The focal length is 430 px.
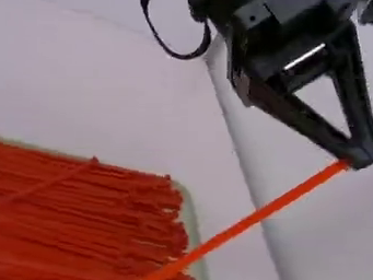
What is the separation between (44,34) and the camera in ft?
2.387

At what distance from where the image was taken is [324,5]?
21.9 centimetres

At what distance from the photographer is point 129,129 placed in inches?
25.96

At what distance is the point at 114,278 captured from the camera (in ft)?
1.494

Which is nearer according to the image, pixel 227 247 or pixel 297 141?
pixel 227 247

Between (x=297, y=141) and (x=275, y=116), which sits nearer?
(x=275, y=116)

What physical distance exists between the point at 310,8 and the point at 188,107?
0.579 metres

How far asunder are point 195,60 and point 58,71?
359 millimetres

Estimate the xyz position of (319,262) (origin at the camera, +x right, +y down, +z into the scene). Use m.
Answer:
(0.173, 0.160, 0.572)

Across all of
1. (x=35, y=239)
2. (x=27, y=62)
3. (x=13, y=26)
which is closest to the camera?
(x=35, y=239)

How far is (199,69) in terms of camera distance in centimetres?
92.7

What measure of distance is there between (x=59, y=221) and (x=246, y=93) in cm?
30.0

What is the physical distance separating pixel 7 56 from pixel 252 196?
0.449 m

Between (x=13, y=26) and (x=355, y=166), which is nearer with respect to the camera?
(x=355, y=166)

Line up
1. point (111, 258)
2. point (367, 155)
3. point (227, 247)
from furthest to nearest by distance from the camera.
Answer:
1. point (227, 247)
2. point (111, 258)
3. point (367, 155)

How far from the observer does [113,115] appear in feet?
2.176

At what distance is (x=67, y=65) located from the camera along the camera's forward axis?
0.698m

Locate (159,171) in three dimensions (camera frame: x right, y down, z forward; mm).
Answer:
(-40, 45, 626)

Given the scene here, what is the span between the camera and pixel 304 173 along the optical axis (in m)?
0.642

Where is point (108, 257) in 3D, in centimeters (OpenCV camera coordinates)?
(-8.5, 12.8, 47.3)

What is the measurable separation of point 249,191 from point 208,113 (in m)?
0.171

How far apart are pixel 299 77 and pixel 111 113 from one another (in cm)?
46.2

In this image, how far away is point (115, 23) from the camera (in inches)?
34.48
